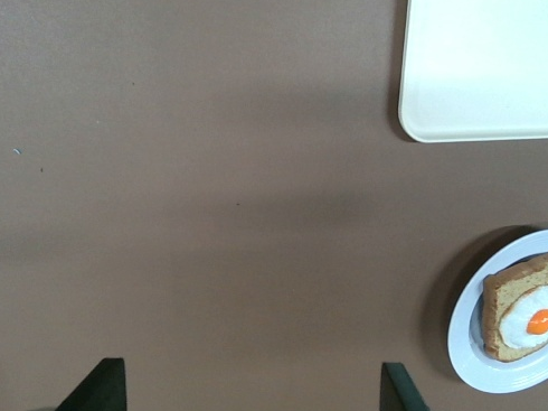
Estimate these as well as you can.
**Question:** Sideways move to line up with the egg toast at x=525, y=285, please. [centimetres]
**Answer:** 27.8 right

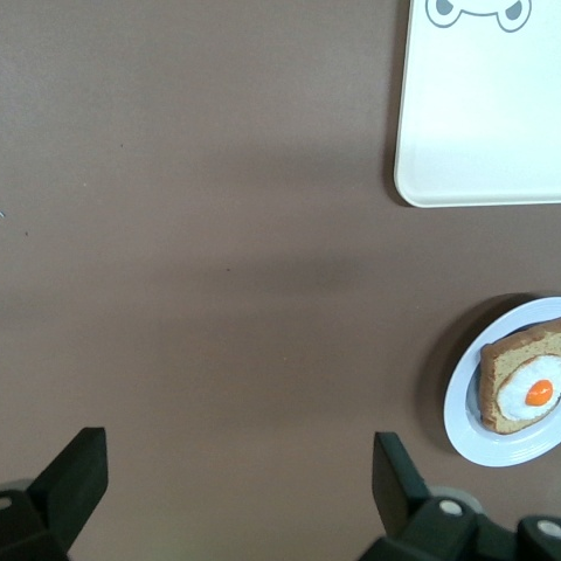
**Question:** Sideways move to line up with the egg toast at x=505, y=357, please. [centimetres]
**Answer:** 25.6 right

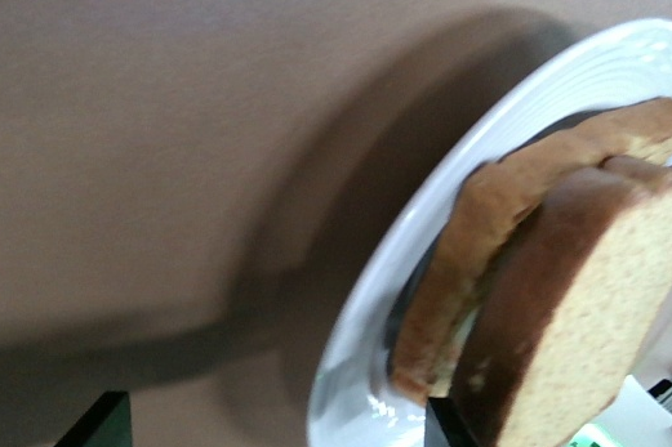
**Question:** Sideways move to line up with the plate at x=364, y=428, please. [centimetres]
**Answer:** 3.2 right

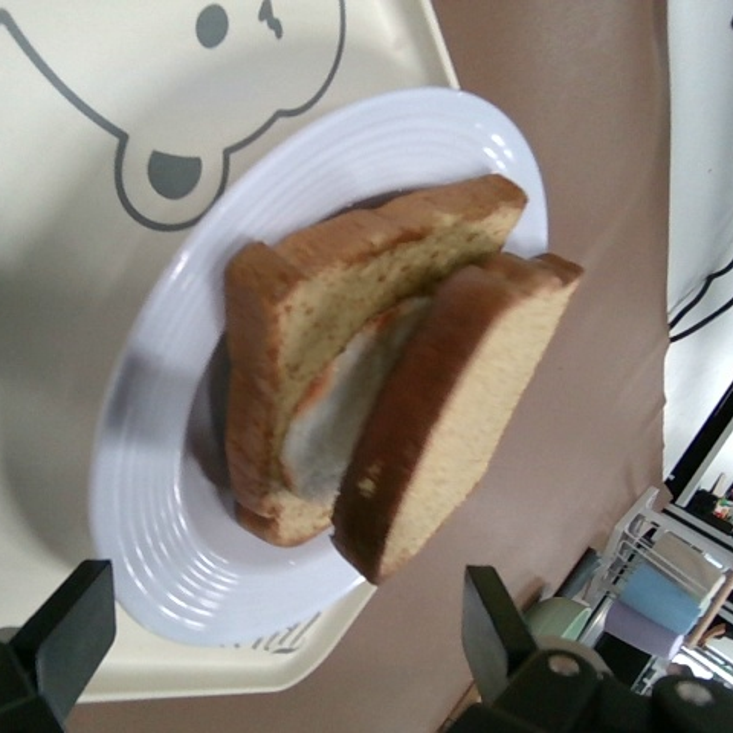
**Question:** Sideways move to line up with the plate at x=197, y=579, please. [centimetres]
**Answer:** 3.5 left

